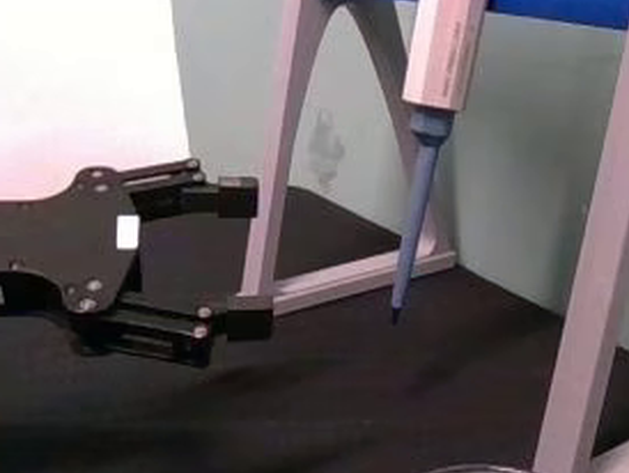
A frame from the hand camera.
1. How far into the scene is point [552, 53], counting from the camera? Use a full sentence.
Measured from the camera, point [552, 53] is 538 millimeters away.
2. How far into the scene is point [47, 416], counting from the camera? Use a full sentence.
Measured from the camera, point [47, 416] is 493 millimeters away.
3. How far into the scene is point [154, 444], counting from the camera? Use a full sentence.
Measured from the camera, point [154, 444] is 459 millimeters away.
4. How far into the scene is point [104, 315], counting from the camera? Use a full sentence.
Measured from the camera, point [104, 315] is 346 millimeters away.
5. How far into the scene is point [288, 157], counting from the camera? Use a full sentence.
Measured from the camera, point [288, 157] is 577 millimeters away.
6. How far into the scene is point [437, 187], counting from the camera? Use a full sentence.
Measured from the camera, point [437, 187] is 670 millimeters away.
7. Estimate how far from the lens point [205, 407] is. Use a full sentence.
The distance between the lens and point [205, 407] is 490 millimeters.
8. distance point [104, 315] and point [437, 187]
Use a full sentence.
The distance separating point [104, 315] and point [437, 187] is roughly 371 millimeters.
